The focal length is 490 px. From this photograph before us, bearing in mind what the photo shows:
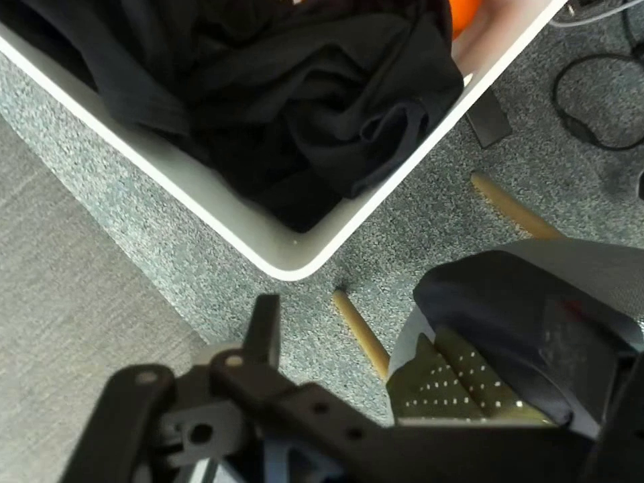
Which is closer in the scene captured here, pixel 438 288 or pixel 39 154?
pixel 438 288

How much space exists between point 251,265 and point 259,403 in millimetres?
1117

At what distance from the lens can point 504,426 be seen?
96 mm

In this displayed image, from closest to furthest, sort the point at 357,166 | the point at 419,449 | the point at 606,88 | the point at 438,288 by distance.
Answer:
the point at 419,449 → the point at 357,166 → the point at 438,288 → the point at 606,88

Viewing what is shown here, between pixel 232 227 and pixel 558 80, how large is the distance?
1.04 m

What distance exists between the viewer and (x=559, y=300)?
0.494ft

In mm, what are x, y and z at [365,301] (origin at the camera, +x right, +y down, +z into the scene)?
(109, 150, 1225)

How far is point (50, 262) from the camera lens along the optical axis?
121.5cm

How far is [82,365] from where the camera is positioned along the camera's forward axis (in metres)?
1.27

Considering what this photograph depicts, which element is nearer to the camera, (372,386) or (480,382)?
(480,382)

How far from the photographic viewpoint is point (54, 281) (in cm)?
122.4

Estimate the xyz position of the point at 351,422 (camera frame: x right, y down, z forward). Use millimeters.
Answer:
(5, 32, 87)

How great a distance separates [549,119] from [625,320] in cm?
90.0

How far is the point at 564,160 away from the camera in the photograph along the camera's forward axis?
1.16 meters

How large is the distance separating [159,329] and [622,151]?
3.931 ft

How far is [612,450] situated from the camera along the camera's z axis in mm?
78

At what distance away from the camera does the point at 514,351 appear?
1.235 feet

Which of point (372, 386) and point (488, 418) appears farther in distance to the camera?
point (372, 386)

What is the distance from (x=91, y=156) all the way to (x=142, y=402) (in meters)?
1.20

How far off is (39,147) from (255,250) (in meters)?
1.06

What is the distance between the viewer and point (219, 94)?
393 millimetres

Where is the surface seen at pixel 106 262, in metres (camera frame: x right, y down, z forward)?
(-0.530, 0.052, 1.211)

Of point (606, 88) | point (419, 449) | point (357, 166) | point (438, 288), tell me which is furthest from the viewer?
point (606, 88)
